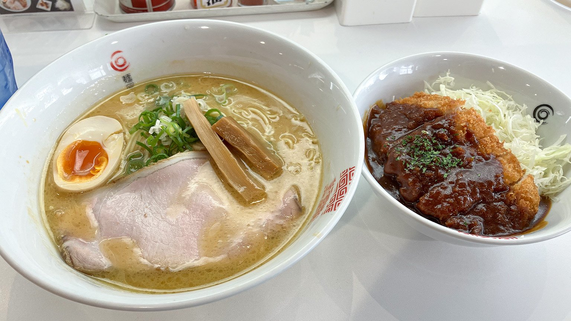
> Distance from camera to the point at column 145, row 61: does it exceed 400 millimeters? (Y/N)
N
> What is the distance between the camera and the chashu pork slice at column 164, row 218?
260 millimeters
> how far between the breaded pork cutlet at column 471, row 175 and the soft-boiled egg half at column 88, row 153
234 millimeters
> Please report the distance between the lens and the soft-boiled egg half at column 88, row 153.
293 millimeters
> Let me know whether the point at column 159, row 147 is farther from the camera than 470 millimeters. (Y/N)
N
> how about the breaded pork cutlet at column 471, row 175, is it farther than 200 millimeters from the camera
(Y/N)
Y
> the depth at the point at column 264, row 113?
321 millimeters
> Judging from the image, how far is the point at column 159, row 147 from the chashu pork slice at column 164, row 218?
56 millimeters
